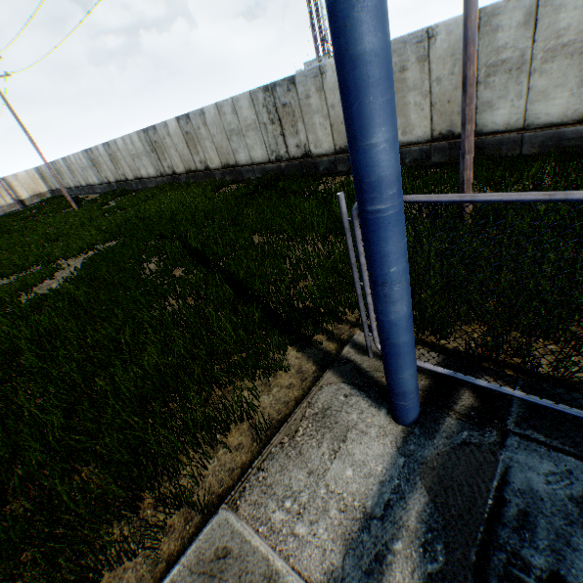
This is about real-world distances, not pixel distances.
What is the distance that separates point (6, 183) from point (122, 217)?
34.3 meters

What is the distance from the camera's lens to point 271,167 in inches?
582

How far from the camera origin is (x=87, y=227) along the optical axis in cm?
1635

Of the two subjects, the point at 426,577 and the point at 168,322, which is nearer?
the point at 426,577

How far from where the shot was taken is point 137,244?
37.3 ft

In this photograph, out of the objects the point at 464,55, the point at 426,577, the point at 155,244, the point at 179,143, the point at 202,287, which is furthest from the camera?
the point at 179,143

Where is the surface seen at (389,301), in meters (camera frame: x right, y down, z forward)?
(0.76, 0.08, 2.39)

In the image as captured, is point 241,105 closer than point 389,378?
No

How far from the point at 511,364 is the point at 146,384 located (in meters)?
4.88

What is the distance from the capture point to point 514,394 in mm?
3013

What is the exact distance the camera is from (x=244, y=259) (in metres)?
7.59

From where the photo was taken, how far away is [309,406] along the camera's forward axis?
3.76m

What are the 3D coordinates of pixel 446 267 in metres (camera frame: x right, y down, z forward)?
(2.56, -0.40, 5.11)

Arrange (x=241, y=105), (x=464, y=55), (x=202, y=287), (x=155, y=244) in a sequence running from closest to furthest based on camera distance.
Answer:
(x=464, y=55) → (x=202, y=287) → (x=155, y=244) → (x=241, y=105)

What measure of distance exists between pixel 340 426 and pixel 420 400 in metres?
0.92

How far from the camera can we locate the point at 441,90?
355 inches

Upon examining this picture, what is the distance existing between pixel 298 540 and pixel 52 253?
1592 centimetres

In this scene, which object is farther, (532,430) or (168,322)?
(168,322)

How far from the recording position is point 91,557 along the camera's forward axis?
2975 millimetres

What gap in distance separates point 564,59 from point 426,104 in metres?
3.20

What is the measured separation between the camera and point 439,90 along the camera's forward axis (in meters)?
9.05

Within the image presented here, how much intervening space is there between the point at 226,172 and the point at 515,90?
513 inches

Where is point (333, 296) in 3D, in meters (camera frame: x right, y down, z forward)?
(0.75, 0.09, 5.62)
